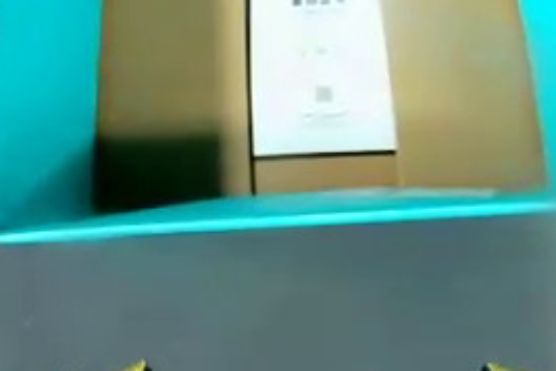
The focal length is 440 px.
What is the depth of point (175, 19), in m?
0.343
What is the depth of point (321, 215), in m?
0.196
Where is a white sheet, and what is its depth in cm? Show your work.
Location: (319, 63)
Opposite edges: (251, 66), (388, 60)
Size in the image = sqrt((388 - 251)**2 + (66 - 60)**2) = 137 px
Actual size ~ 11.4 cm
Depth = focal length * actual size / size in the image = 440 * 11.4 / 137 = 36.6 cm
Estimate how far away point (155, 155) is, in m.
0.344
